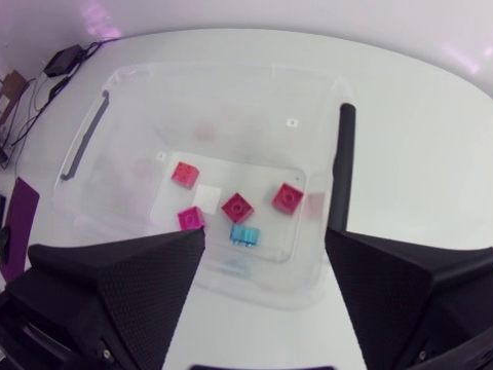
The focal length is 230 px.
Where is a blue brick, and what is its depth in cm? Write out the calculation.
Pixel: (247, 235)
Edge pixels: (230, 232), (259, 239)
Size in the image = √((259 - 230)² + (239 - 232)²) = 30 px
Real size ≈ 3.5 cm
Distance from the camera = focal length × real size / size in the image = 230 × 3.5 / 30 = 26.8 cm
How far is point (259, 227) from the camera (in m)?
0.319
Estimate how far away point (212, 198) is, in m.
0.342
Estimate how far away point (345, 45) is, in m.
0.448
